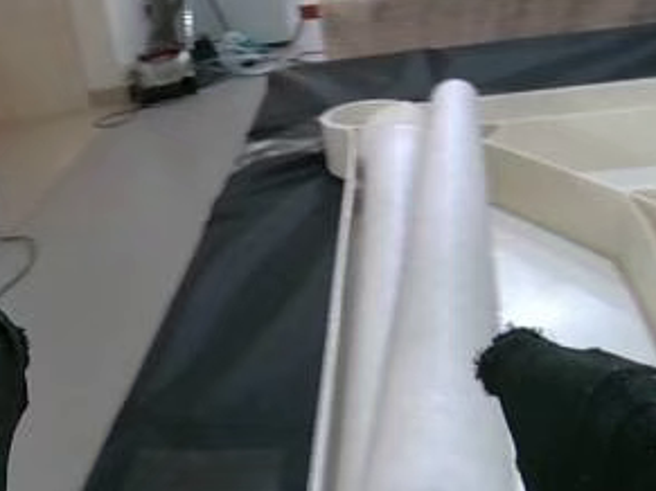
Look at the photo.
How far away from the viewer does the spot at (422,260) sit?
329 mm

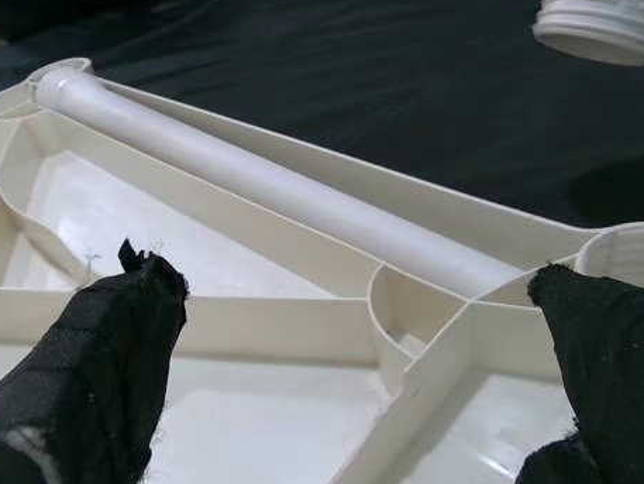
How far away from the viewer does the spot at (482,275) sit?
217 mm

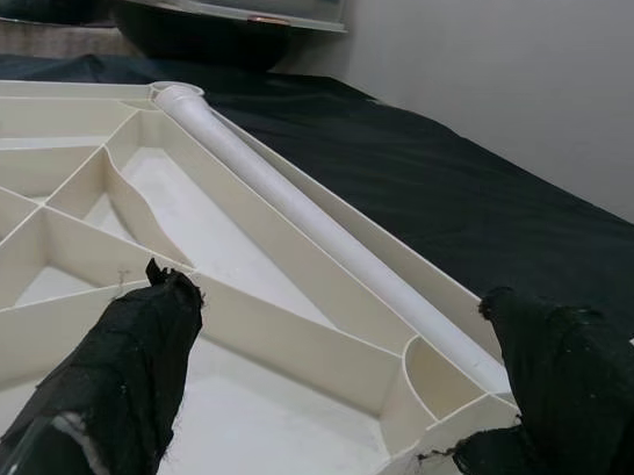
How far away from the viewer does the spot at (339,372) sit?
202 mm

